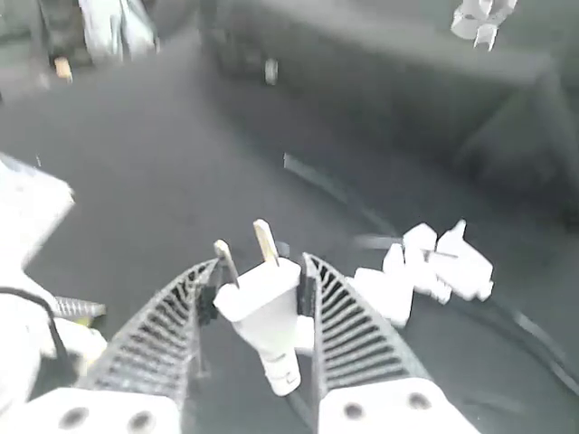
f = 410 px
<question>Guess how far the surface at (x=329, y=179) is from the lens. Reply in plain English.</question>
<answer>The estimated depth of the surface at (x=329, y=179) from the camera is 0.458 meters.</answer>
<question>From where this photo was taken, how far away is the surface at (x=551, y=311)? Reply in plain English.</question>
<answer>From the lens, the surface at (x=551, y=311) is about 0.346 meters away.</answer>
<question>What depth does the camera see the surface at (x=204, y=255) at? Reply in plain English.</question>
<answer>The surface at (x=204, y=255) sits 0.382 meters from the camera.</answer>
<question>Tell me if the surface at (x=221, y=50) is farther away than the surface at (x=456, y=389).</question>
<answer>Yes</answer>
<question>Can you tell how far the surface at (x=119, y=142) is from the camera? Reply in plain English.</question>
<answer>The estimated depth of the surface at (x=119, y=142) from the camera is 0.504 meters.</answer>
